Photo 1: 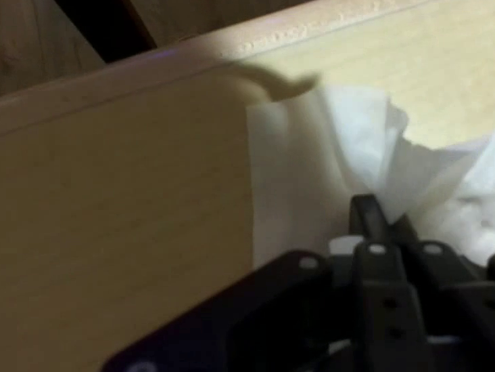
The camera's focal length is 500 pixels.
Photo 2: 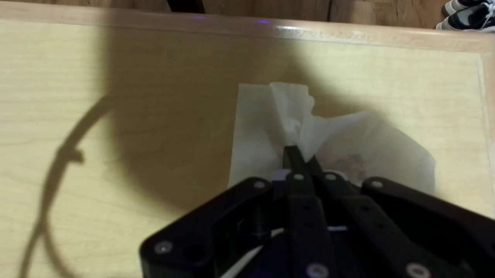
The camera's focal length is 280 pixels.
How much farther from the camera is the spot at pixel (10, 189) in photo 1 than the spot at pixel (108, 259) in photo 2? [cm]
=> 3.3 cm
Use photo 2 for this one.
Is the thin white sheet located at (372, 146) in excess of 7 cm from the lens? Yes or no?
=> Yes
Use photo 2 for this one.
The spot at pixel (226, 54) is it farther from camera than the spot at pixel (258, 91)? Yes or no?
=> Yes
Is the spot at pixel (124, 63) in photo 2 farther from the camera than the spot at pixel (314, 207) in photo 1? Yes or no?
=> Yes
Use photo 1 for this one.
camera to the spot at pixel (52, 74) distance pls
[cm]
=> ~115.3 cm
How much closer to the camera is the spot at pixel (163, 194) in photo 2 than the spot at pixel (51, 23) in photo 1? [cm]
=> 102.0 cm
